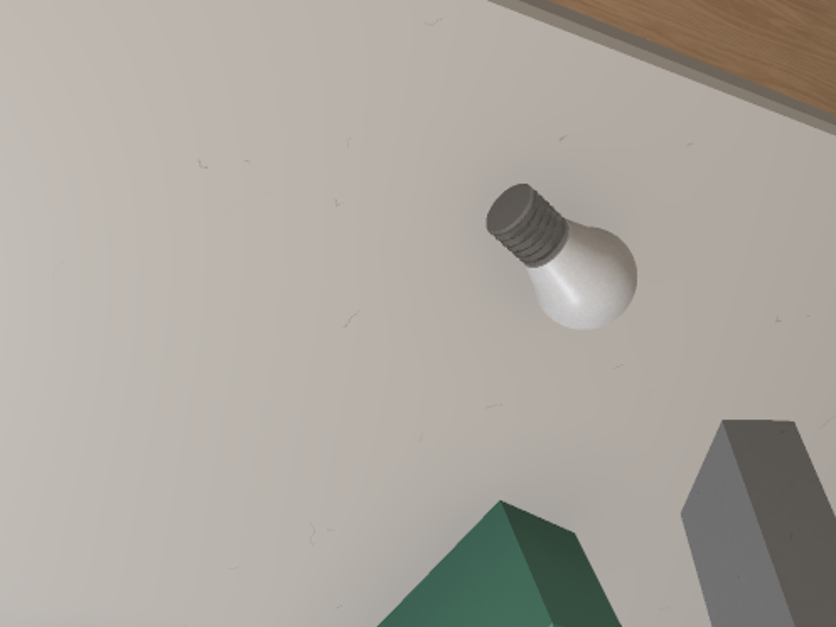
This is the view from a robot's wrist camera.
From the wrist camera, does the bulb show up left or right of the gripper? Right for the bulb.
In which direction and by how much should the end effector translate sideways to align with point (214, 589)? It's 1.8 inches to the left.
how far is the bulb in front of gripper along the direction its pointing Still 3.2 inches.
Measure how far point (496, 160) is from the gripper's fingertips. About 4.2 inches straight-line.
Suppose you drive the end effector forward by 1.2 inches. Would you still come up short of point (214, 589)? True or false? true
